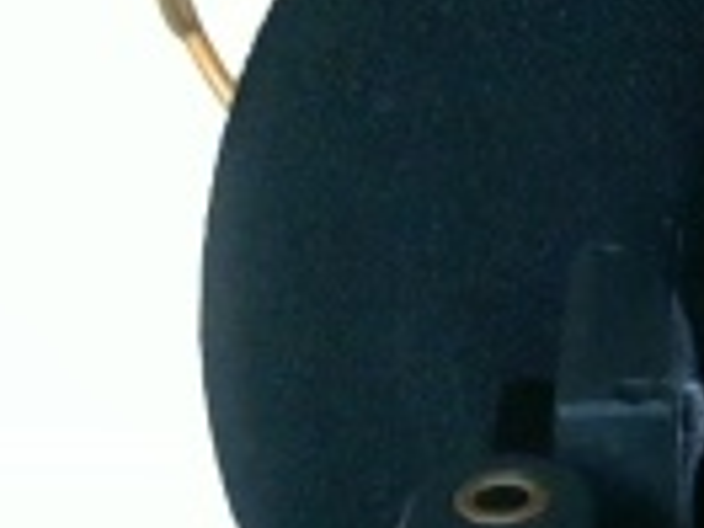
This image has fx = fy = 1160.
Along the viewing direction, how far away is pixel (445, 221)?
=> 13.9 cm
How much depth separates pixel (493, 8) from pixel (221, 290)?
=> 2.0 cm
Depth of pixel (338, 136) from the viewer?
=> 14.4 cm
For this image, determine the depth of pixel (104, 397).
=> 40.7 cm
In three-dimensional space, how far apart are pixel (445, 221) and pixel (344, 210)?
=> 1.3 cm
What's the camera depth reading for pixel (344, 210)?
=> 14.5 cm
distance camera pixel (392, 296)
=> 14.3 cm
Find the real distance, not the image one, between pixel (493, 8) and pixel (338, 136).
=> 2.4 cm
